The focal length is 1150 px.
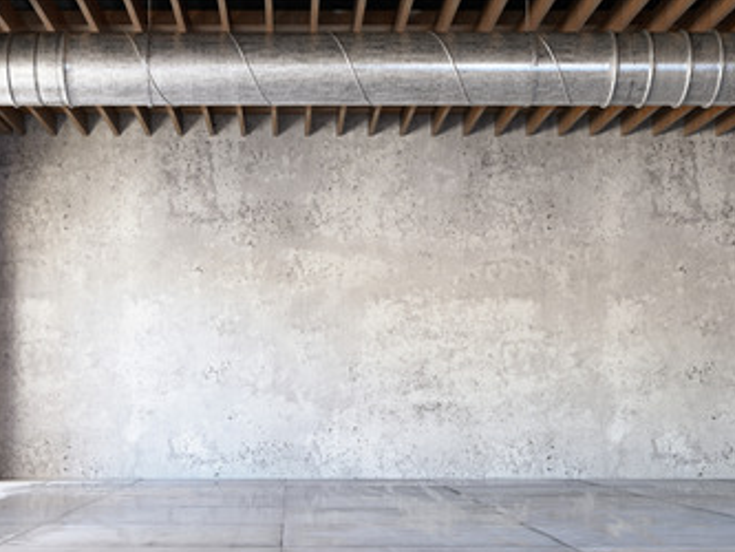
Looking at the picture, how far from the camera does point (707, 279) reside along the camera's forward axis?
484 inches

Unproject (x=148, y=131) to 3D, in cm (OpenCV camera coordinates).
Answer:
(-225, -149, 1174)

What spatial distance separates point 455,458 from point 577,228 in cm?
272

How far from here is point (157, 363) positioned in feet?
38.9

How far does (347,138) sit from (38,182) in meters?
3.30

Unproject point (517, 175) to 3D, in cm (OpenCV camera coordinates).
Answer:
(157, -105, 1226)

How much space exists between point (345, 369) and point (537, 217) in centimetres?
258

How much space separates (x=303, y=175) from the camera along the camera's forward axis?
12.1 m

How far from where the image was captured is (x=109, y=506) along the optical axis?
28.0ft

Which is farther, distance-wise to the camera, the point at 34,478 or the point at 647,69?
the point at 34,478

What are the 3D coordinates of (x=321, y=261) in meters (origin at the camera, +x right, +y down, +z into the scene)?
(-0.49, -0.15, 12.01)

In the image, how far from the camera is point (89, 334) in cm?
1187

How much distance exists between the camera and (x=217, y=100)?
8.81 meters

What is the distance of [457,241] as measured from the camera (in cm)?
1214

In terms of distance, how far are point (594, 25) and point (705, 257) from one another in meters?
3.51

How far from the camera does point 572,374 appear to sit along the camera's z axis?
12.1 metres

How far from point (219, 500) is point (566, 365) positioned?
14.7 ft

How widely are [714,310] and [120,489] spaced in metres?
6.39

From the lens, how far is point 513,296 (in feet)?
39.8

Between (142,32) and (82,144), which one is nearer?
(142,32)
